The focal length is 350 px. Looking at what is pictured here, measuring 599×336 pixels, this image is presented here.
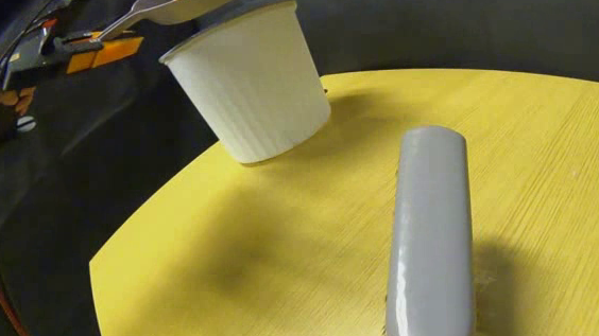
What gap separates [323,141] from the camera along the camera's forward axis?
0.380 metres

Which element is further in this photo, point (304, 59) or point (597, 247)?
point (304, 59)

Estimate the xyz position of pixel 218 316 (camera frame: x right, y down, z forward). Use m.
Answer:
(-0.067, 0.115, 0.229)

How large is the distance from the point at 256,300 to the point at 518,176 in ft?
0.696

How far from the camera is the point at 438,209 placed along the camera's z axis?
0.382ft

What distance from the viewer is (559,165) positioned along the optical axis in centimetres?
20.1

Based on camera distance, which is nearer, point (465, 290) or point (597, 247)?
point (465, 290)

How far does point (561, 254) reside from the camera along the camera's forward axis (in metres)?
0.142

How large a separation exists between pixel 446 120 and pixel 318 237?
184 millimetres

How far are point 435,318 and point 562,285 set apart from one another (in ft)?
0.328

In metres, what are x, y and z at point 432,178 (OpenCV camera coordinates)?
(0.051, 0.004, 0.127)

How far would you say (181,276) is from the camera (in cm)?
29.4

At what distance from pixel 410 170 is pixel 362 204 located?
0.128 metres

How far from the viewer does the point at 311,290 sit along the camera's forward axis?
20.7cm

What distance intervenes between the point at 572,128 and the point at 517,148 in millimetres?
65

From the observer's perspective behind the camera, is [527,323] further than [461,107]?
No

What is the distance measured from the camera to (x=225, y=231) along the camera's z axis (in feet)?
1.032

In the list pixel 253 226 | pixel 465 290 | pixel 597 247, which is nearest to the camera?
pixel 465 290

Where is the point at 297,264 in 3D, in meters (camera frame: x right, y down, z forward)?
(-0.003, 0.075, 0.233)

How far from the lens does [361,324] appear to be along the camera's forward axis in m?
0.168

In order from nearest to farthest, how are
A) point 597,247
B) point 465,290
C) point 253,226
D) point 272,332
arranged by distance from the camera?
point 465,290 → point 597,247 → point 272,332 → point 253,226

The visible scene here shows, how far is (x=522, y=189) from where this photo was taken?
19.8 cm

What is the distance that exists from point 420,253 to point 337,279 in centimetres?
11.1
